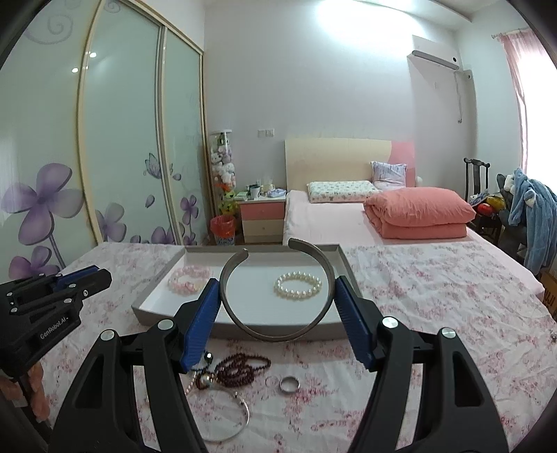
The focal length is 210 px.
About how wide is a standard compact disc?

A standard compact disc is about 12 centimetres across.

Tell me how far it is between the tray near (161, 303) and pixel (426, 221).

1.28 m

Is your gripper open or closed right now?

Open

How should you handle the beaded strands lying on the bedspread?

Lift them gently without snagging or pulling

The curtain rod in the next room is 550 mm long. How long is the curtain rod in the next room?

550 mm

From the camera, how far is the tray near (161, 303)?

0.30 m

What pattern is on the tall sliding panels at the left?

Purple flowers

